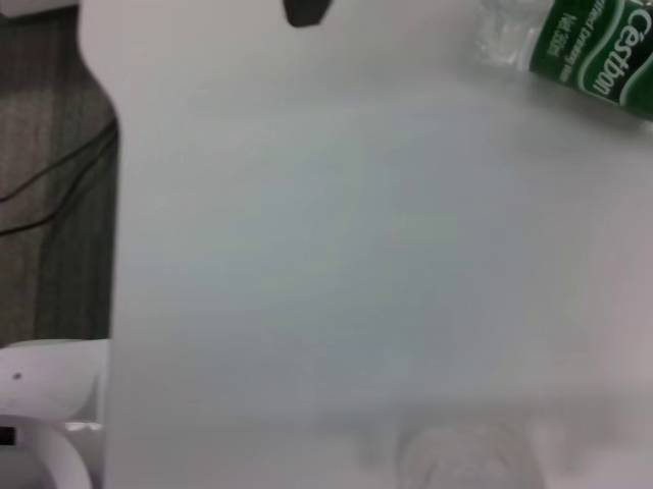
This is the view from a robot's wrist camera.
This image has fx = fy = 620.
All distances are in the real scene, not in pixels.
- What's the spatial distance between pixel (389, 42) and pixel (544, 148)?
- My estimate is 0.087 m.
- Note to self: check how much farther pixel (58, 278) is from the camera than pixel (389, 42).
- Pixel (58, 278) is farther by 0.722 m.
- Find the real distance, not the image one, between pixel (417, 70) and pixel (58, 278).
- Somewhere around 0.886 m.
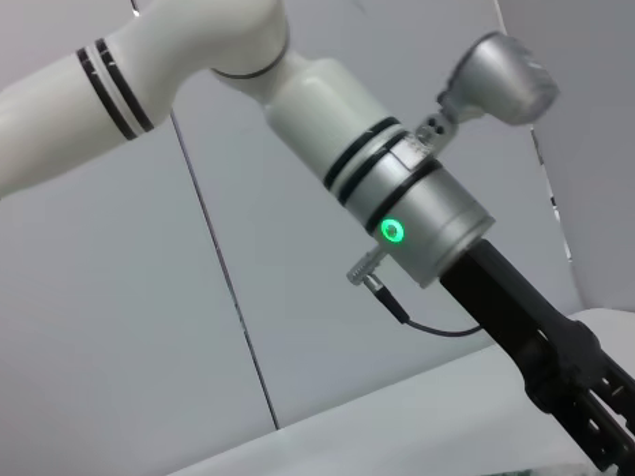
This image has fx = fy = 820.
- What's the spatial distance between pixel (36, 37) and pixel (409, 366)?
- My estimate is 0.528 m.
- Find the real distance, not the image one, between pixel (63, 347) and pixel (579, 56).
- Somewhere around 0.607 m.
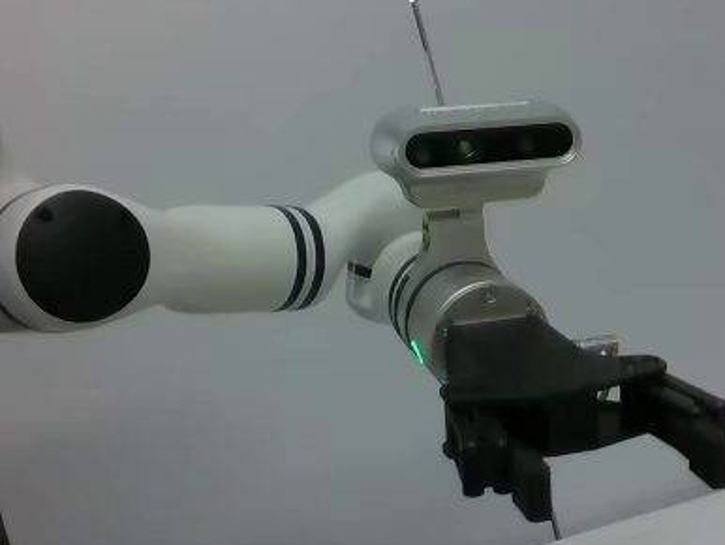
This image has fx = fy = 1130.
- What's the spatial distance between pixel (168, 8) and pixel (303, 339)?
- My estimate is 0.268 m.
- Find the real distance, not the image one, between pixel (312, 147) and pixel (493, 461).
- Somewhere around 0.461 m.
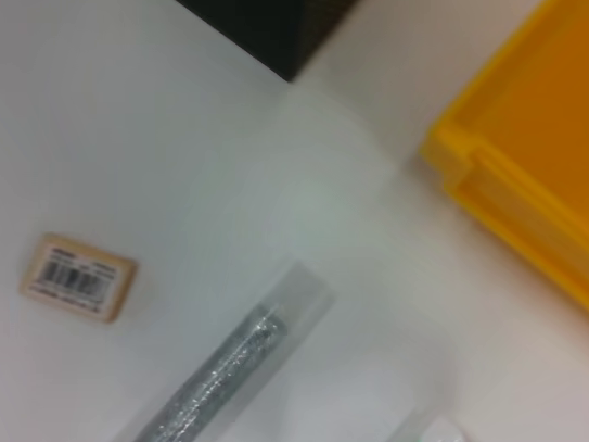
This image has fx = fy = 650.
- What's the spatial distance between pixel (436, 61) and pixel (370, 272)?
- My estimate is 0.088 m.
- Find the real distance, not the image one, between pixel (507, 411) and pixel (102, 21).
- Somewhere around 0.208 m.
